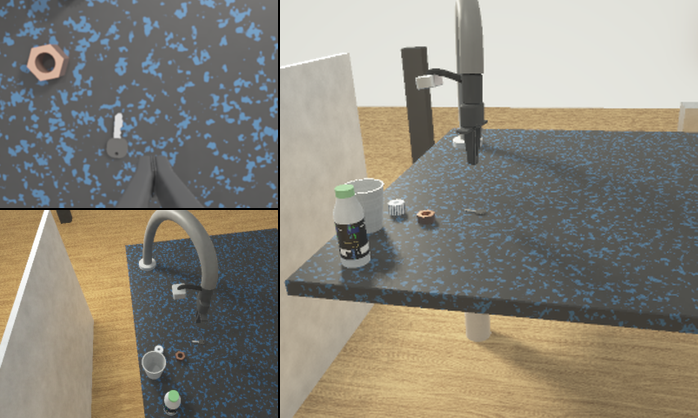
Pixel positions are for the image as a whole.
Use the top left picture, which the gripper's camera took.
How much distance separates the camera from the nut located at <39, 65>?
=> ~23.8 cm
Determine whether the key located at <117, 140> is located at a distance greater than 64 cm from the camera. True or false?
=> false
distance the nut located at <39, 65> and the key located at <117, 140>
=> ~11.1 cm
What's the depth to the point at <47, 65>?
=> ~24.7 cm
